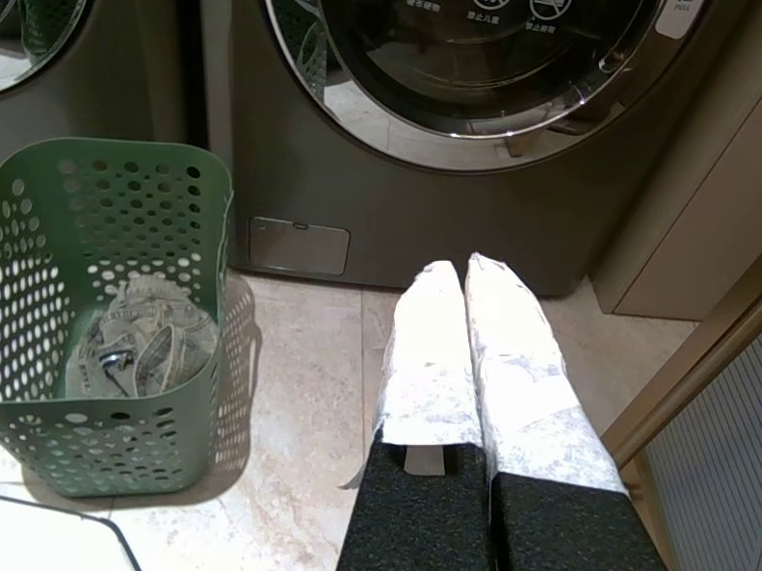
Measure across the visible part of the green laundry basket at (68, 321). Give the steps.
Real size: about 44.4 cm
Edges: (59, 492), (79, 139)
Apparent size = sqrt((79 - 59)^2 + (492 - 139)^2) = 354 px
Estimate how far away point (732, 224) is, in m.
1.014
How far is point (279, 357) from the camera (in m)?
1.010
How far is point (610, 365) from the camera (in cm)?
112.7
